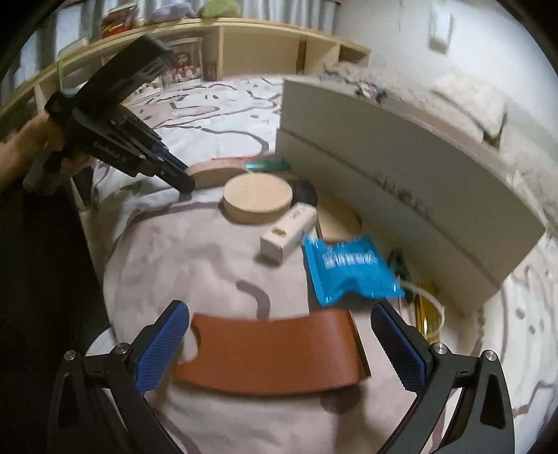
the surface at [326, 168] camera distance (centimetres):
22.2
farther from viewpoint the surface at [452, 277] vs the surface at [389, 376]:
surface at [452, 277]
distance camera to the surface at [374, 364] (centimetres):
11.1
